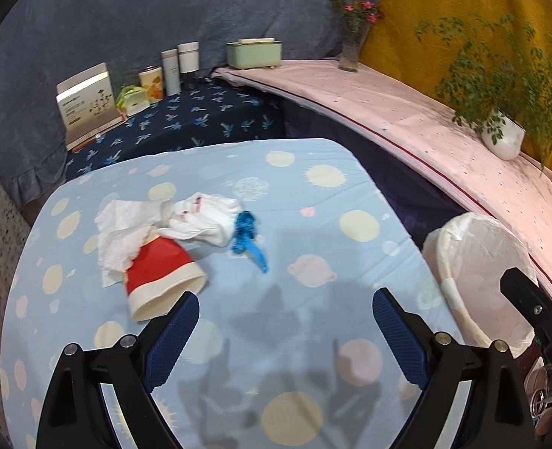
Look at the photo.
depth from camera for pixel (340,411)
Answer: 0.151 m
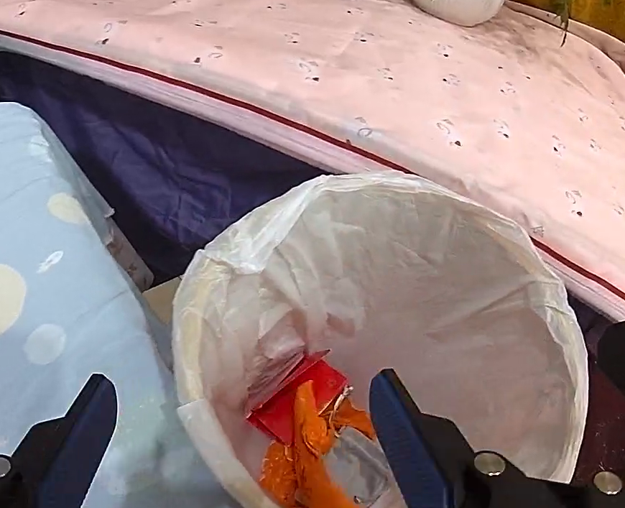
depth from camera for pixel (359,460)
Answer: 0.404 m
